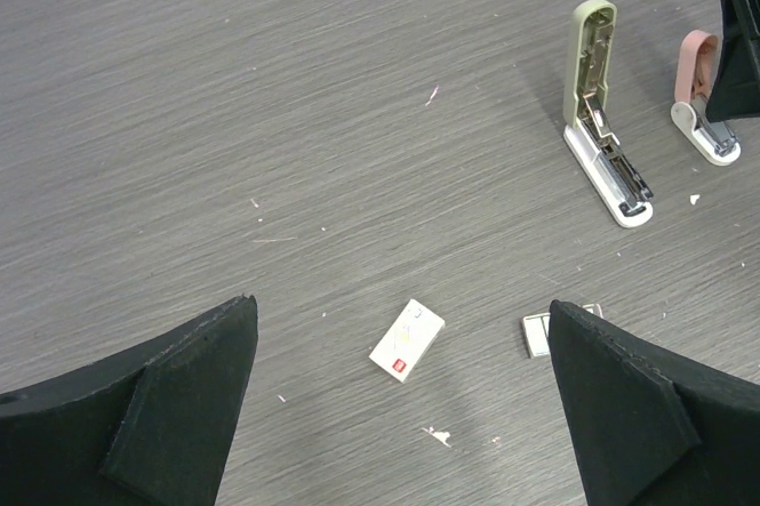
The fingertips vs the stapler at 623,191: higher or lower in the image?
lower
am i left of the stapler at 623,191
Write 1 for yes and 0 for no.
1
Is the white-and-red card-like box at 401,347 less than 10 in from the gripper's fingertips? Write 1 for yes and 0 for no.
1
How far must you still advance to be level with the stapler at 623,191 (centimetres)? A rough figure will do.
21 cm
